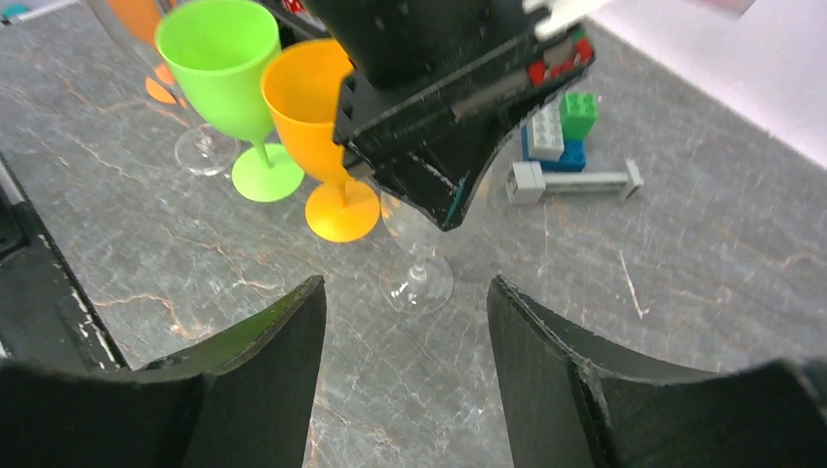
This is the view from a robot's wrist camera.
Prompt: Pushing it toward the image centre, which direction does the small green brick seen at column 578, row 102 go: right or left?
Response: left

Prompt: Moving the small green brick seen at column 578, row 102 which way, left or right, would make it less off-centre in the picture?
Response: left

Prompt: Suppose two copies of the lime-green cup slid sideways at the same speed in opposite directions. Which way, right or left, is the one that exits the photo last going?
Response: right

